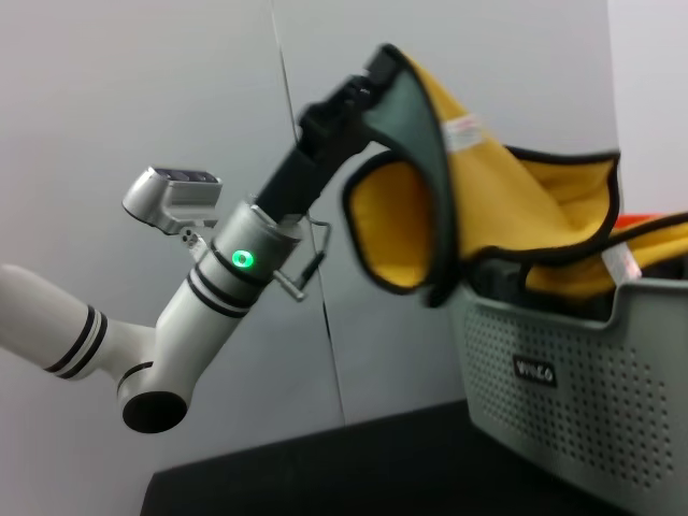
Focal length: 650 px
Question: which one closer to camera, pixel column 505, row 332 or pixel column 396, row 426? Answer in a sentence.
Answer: That would be pixel column 505, row 332.

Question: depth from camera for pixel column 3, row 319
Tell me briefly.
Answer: Maybe 42.9 cm.

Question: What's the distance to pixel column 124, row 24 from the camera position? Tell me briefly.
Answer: Around 66.2 cm.

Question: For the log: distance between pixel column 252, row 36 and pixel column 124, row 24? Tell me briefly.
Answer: Looks like 12.7 cm.

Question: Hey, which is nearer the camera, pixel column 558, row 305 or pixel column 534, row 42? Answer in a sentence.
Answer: Pixel column 558, row 305 is nearer the lens.

